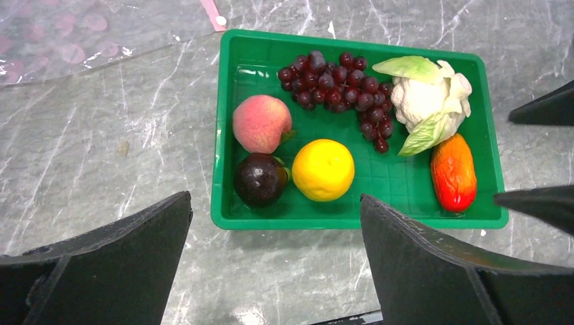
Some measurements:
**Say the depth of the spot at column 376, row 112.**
approx. 15.3 inches

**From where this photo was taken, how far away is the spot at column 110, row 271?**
approx. 3.2 inches

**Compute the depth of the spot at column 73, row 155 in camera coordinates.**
approx. 14.3 inches

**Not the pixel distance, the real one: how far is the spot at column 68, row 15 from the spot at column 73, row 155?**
approx. 7.9 inches

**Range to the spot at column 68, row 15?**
approx. 15.8 inches

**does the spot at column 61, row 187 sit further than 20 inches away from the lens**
no

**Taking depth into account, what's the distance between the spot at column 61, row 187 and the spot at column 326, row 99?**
approx. 13.7 inches

